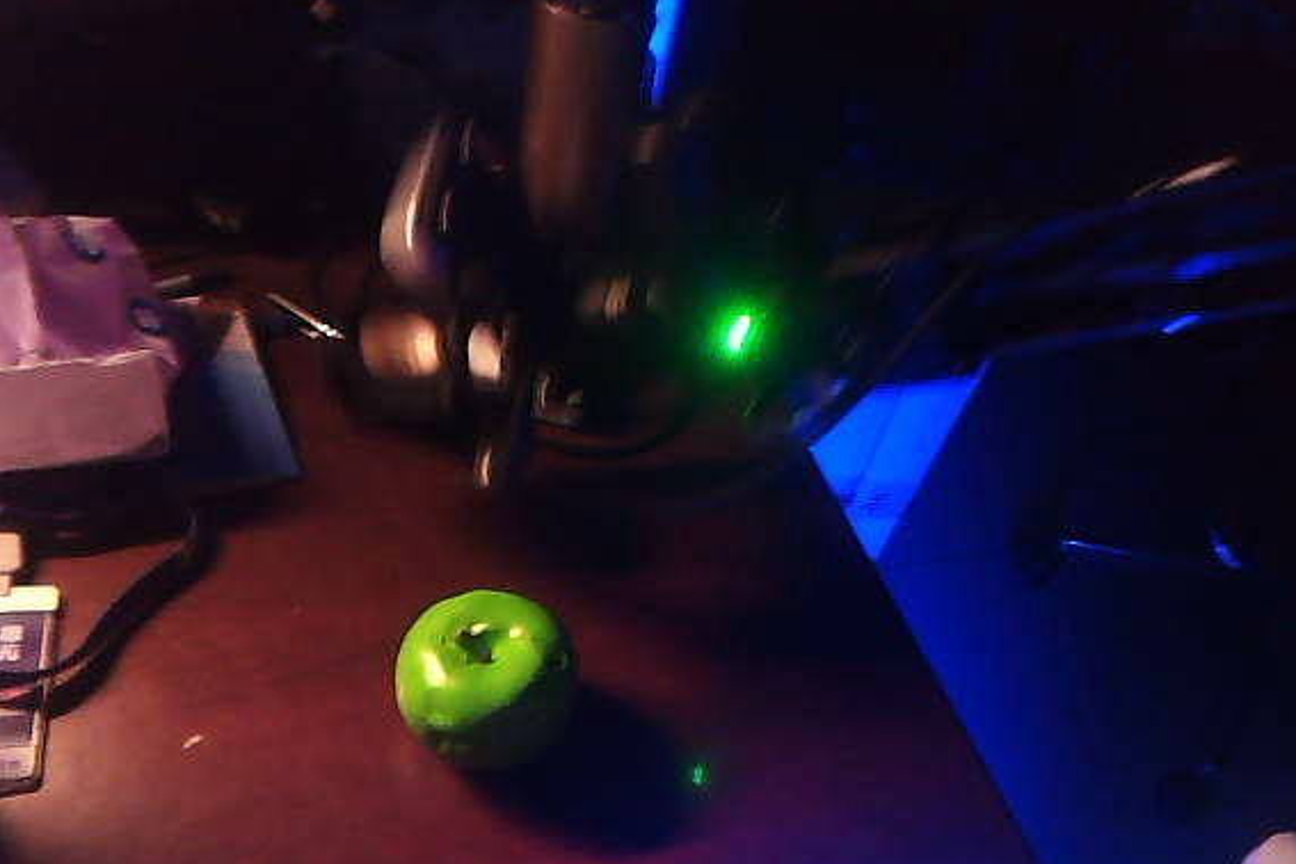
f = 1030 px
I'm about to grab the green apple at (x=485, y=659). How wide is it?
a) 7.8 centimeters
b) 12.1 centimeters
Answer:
a
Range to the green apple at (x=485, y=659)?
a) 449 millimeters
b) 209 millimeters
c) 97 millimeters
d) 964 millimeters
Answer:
a
